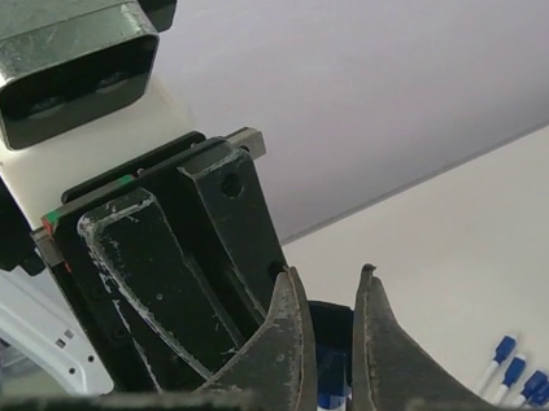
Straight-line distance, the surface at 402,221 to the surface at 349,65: 9.0 inches.
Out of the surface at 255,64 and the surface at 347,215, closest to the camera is the surface at 255,64.
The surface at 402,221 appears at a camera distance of 30.8 inches.
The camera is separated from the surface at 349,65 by 30.3 inches.
